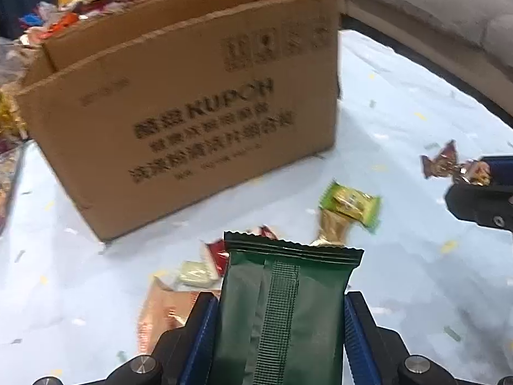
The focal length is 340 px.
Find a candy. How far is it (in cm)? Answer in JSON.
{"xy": [361, 206], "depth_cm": 26.3}
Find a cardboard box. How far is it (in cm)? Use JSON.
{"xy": [161, 104], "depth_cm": 20.6}
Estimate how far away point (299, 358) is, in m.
0.10
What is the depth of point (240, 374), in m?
0.10
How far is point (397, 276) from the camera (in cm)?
23.0
